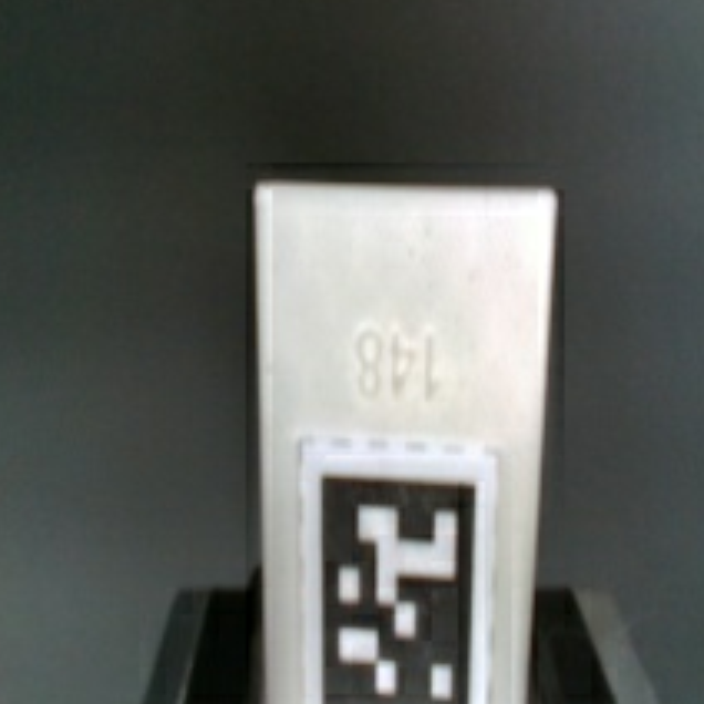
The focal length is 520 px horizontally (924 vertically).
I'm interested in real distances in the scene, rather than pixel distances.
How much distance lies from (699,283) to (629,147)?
2.0 centimetres

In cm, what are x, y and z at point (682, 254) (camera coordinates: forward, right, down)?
(9.4, 6.0, -1.0)

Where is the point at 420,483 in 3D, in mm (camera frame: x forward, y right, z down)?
(62, 8, 9)

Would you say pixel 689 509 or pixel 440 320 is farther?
pixel 689 509

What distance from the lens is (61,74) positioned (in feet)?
0.33

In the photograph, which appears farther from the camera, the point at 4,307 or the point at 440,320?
the point at 4,307

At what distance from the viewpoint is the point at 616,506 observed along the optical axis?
10.3cm

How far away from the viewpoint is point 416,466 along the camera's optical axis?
0.06m

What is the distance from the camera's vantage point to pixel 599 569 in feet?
0.34

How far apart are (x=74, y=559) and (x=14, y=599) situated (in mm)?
16

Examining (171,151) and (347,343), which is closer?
(347,343)

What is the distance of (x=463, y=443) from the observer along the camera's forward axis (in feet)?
0.20

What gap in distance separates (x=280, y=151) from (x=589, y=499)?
7.1cm

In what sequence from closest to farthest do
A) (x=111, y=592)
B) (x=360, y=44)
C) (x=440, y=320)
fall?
1. (x=440, y=320)
2. (x=360, y=44)
3. (x=111, y=592)

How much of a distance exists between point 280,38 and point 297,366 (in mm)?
48

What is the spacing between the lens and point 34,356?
10.9 centimetres

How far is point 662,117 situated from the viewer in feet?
0.30

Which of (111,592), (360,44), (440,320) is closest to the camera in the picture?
(440,320)

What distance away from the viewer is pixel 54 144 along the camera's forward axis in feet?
0.34

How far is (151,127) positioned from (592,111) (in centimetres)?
8.1

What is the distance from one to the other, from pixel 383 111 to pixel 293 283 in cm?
4.2

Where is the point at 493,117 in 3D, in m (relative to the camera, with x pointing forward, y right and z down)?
(0.094, 0.025, -0.024)

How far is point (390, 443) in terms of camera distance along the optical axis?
61 millimetres
